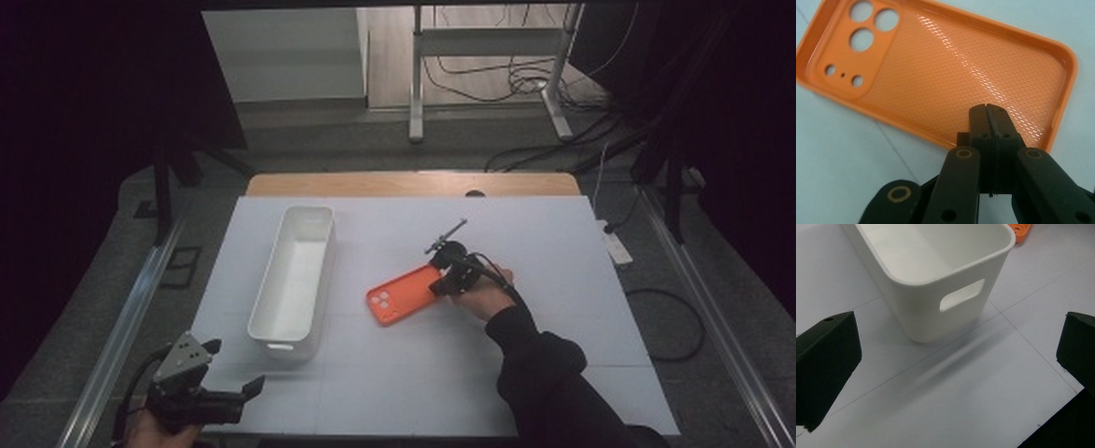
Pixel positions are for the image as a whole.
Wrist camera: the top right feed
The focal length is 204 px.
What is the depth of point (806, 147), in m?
0.123
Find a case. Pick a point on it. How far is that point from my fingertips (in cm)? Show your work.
Where the fingertips would meet: pixel (983, 123), depth ≈ 11.2 cm
Case: pixel (957, 60), depth ≈ 12.1 cm
Ahead = object depth - fingertip depth = 12.1 - 11.2 = 0.9 cm
Right of the fingertips ≈ -1.5 cm
Down from the fingertips ≈ -3.7 cm
Total distance = √(ahead² + right² + down²) = √(0.9² + (-1.5)² + (-3.7)²) = 4.1 cm
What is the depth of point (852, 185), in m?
0.117
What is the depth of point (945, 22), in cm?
12.6
